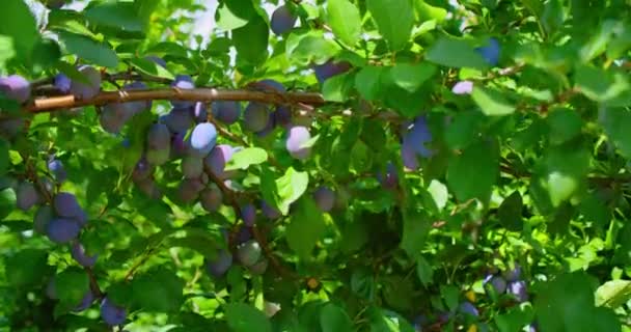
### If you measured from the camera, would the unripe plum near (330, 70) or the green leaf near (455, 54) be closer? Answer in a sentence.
Weighing the unripe plum near (330, 70) against the green leaf near (455, 54) for camera distance, the nearer is the green leaf.

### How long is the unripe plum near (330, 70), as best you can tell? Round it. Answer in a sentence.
The real-world length of the unripe plum near (330, 70) comes to approximately 5 cm.

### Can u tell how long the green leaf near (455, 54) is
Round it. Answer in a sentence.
Physically, the green leaf near (455, 54) is about 6 cm in length.

